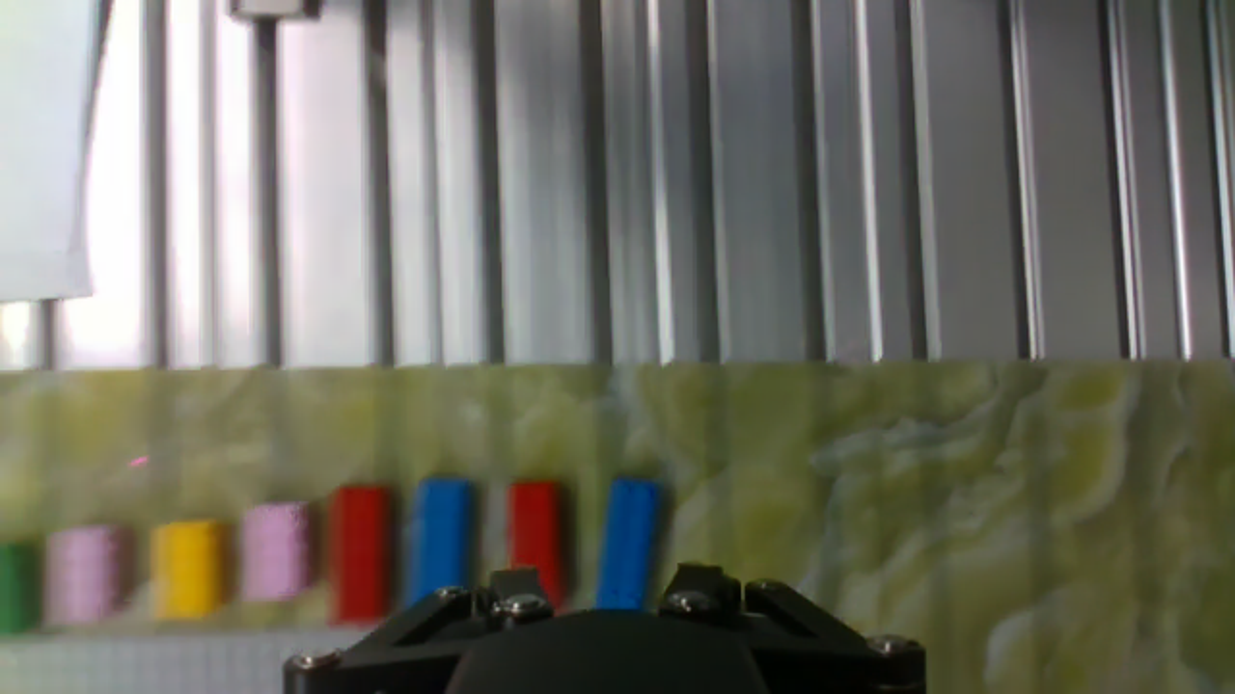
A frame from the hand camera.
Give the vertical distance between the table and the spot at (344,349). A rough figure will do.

0 centimeters

